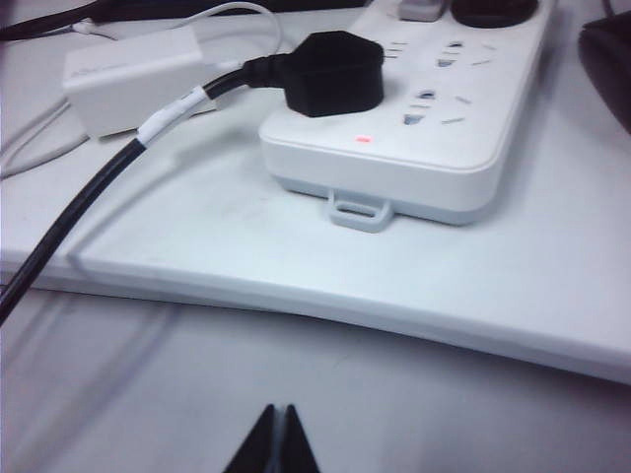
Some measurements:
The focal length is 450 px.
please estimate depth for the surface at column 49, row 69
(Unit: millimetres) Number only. 304
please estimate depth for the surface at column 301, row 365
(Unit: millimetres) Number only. 165
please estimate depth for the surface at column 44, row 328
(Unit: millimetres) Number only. 193
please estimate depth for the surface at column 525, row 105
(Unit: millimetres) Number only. 201
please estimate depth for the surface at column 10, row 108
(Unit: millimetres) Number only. 272
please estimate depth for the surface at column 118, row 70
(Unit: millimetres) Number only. 206
